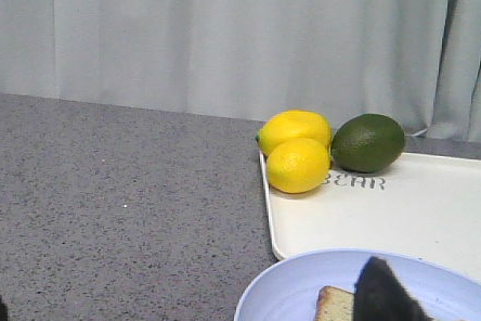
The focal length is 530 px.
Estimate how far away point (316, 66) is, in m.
0.72
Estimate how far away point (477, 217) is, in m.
0.56
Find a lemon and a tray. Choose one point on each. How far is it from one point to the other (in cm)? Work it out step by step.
Lemon: pixel (297, 166), depth ≈ 53.7 cm
Tray: pixel (464, 215), depth ≈ 55.7 cm
Offset across the image ≈ 18.3 cm
Depth offset = 55.7 - 53.7 = 2.0 cm
Straight-line distance = sqrt(offset across the image^2 + depth offset^2) = sqrt(18.3^2 + 2.0^2) = 18.4 cm
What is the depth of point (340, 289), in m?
0.42
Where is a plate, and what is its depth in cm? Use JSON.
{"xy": [273, 318], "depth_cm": 37.9}
